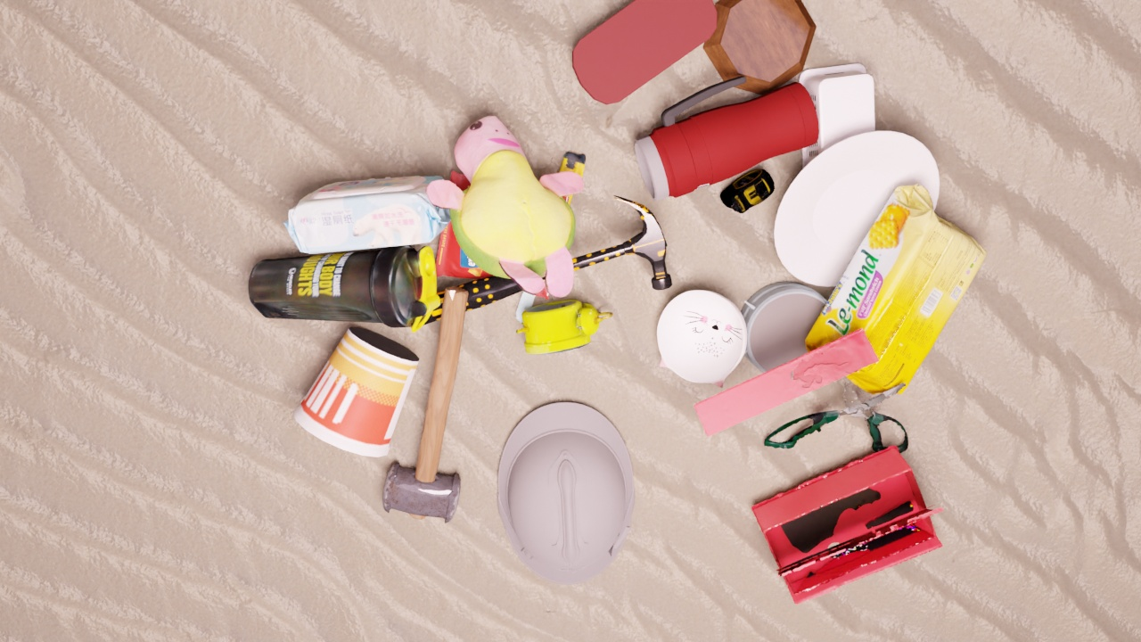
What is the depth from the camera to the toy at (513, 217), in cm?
90.9
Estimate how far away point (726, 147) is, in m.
0.909
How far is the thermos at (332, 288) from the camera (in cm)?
95.6
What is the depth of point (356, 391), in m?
0.940
